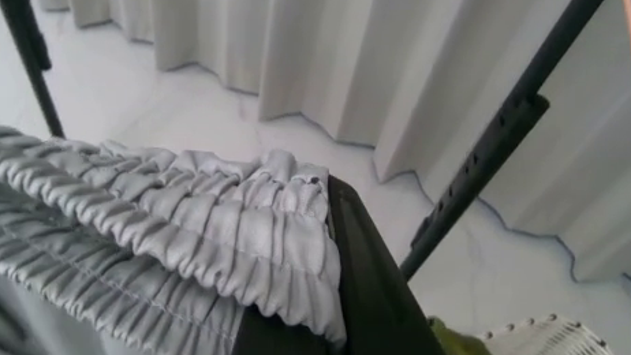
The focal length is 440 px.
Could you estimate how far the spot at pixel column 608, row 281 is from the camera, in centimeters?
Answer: 125.6cm
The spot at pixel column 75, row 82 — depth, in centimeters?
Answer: 137.2cm
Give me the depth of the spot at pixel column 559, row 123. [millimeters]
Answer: 1050mm
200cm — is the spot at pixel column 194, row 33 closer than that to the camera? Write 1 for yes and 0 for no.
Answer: 1
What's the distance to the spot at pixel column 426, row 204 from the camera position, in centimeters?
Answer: 131.7cm
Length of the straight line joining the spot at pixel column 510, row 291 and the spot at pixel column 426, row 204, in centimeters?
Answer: 31.9cm
